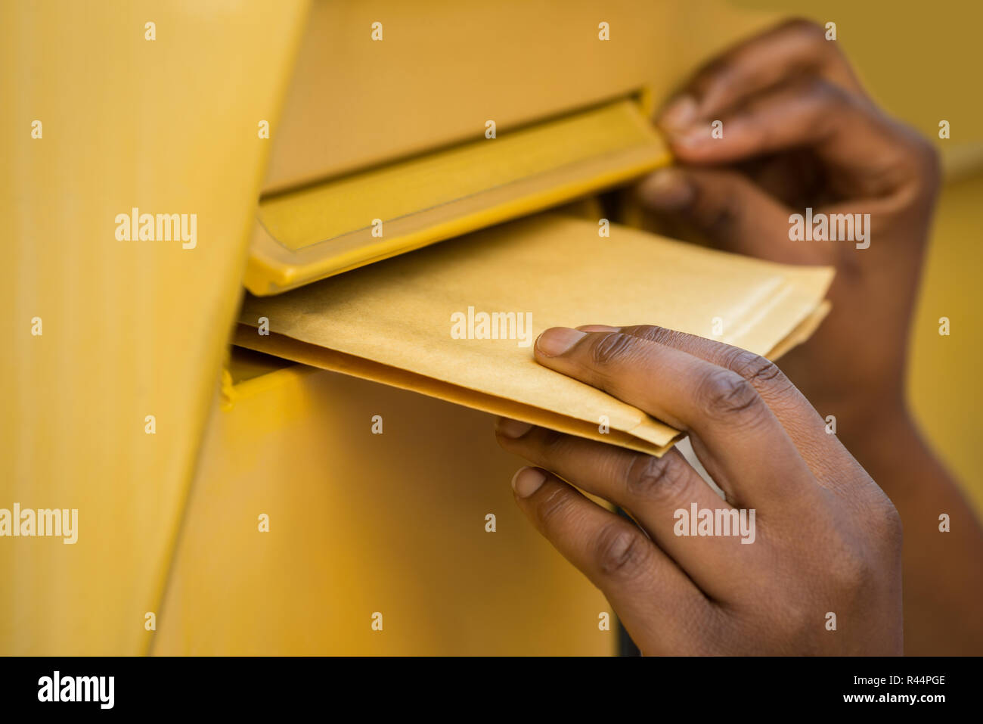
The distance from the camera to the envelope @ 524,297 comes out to 41.8 cm.
